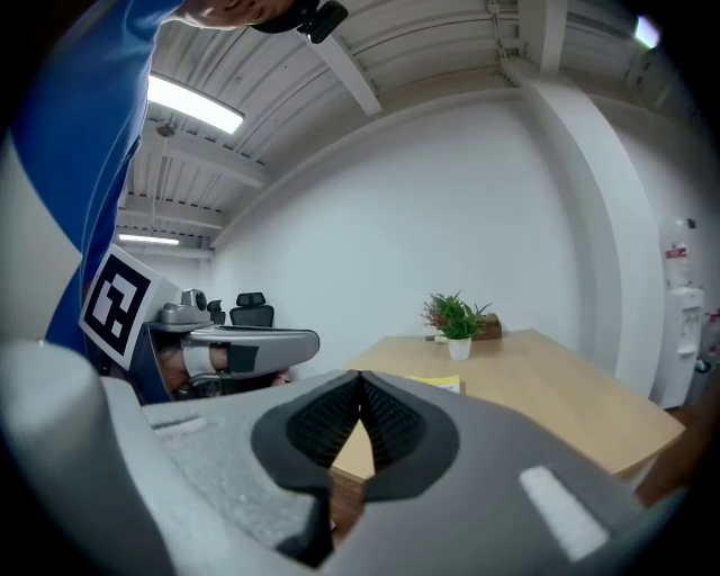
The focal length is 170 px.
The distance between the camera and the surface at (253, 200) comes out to 2.05 m.
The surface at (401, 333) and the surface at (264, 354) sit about 1.16 m from each other.
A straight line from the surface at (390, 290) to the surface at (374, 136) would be 1.43 m long.
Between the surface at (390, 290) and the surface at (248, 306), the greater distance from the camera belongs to the surface at (248, 306).
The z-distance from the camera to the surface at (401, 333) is 1.19 m.
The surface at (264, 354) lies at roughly 0.11 m from the camera.
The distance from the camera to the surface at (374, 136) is 1.26 m.
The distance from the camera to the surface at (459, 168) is 0.95 m.
